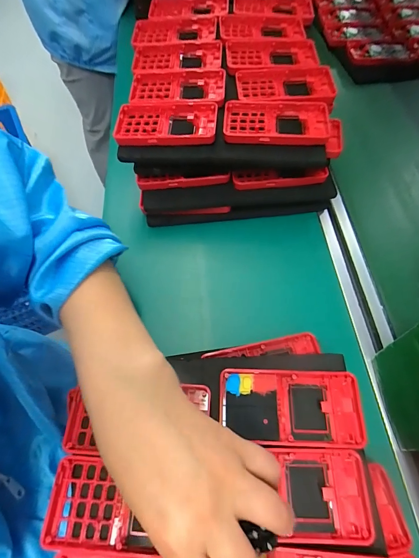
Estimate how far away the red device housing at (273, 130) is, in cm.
39.6
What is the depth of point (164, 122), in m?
0.391
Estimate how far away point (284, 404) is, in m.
0.281
